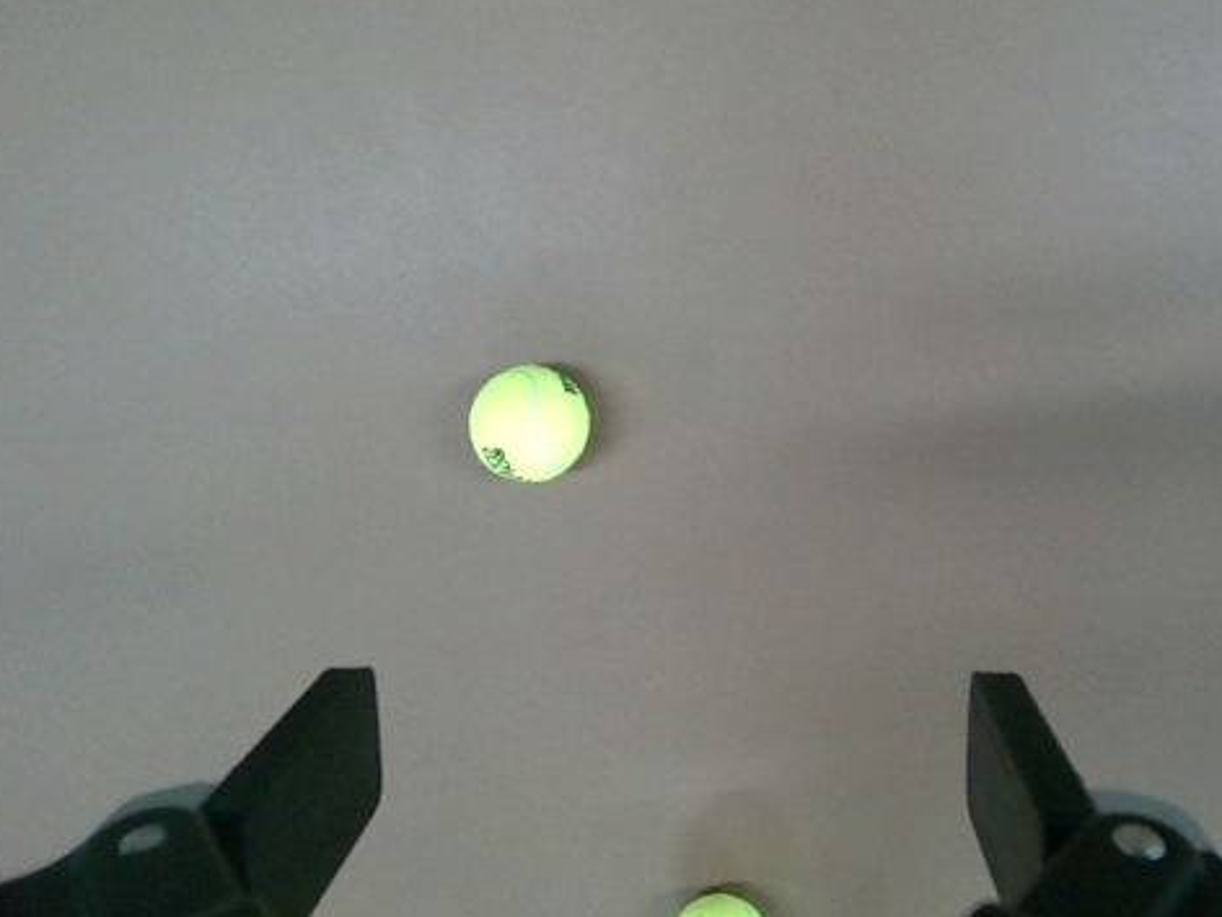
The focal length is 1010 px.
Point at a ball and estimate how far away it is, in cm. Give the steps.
Location: (529, 415)
Opposite edges: (469, 423), (588, 423)
Span in the image = 588 - 469 = 119 px
True span: about 6.8 cm
Distance from the camera = focal length * true span / span in the image = 1010 * 6.8 / 119 = 57.7 cm
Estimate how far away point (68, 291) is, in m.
0.612
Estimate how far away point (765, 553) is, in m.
0.626
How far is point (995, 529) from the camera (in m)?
0.623
